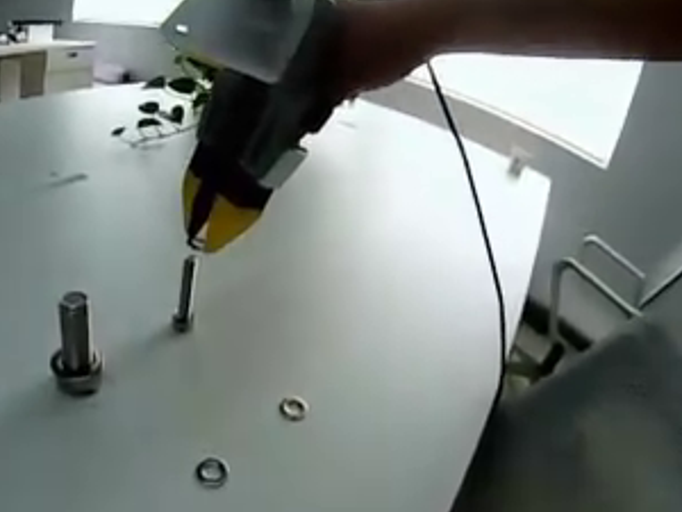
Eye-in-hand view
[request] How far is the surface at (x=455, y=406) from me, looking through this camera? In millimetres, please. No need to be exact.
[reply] approx. 370 mm
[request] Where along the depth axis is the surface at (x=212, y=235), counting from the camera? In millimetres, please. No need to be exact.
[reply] approx. 306 mm
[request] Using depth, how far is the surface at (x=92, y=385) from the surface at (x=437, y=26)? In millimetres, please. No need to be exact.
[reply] approx. 311 mm
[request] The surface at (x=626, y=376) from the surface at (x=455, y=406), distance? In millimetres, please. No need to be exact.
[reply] approx. 143 mm
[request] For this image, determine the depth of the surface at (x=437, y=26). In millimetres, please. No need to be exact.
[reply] approx. 270 mm
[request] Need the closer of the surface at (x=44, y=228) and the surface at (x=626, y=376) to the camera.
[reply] the surface at (x=626, y=376)
